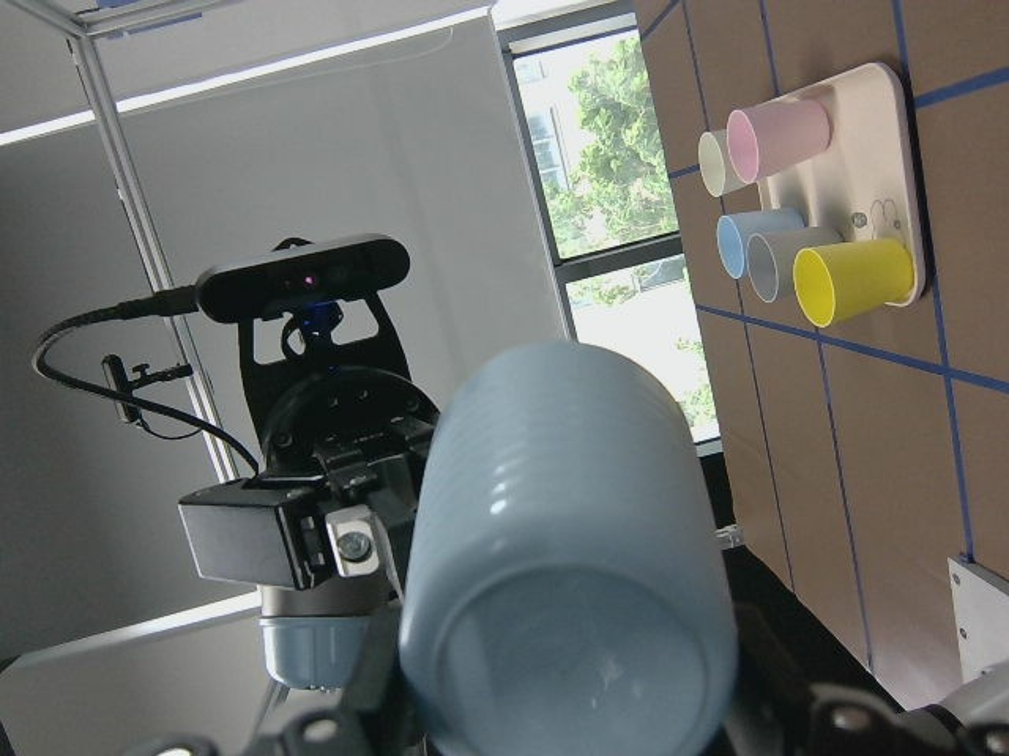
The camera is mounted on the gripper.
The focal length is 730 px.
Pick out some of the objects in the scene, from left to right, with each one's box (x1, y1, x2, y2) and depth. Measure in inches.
- gray cup: [400, 342, 736, 756]; 4.4 in
- pink cup: [727, 101, 831, 183]; 28.9 in
- gray cup: [746, 227, 842, 302]; 31.4 in
- beige plastic tray: [758, 63, 925, 307]; 27.9 in
- yellow cup: [793, 238, 914, 328]; 25.6 in

